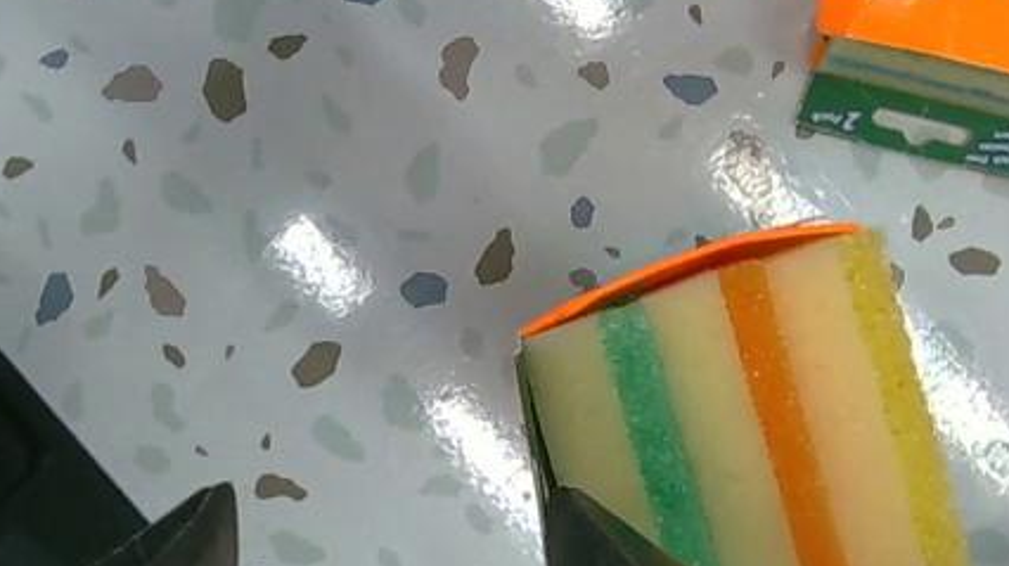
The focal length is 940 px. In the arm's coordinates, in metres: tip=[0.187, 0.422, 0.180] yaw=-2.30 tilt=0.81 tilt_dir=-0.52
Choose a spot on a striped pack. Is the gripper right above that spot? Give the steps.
Striped pack: at (735, 432)
Spot straight below the gripper: (502, 405)
Gap right in the image ≈ 0.056 m
Gap up in the image ≈ 0.010 m (measured in the arm's xy plane; from this camera angle, the point appears below the landing spot)
Image right, in the arm's axes = (cos(yaw), sin(yaw)) = (cos(-2.30), sin(-2.30)) = (-0.666, -0.746)
Image up, in the arm's axes = (-sin(yaw), cos(yaw)) = (0.746, -0.666)
Move = gap right * image right + gap up * image up = 0.056 * (-0.666, -0.746) + 0.010 * (0.746, -0.666) = (-0.030, -0.048) m
Target = tip + move = (0.187, 0.422) + (-0.030, -0.048) = (0.157, 0.374) m
Distance to move = sqrt((-0.030)^2 + (-0.048)^2) = 0.057 m
Lined up (within 0.02 m)? 0.057 >= 0.02, so no
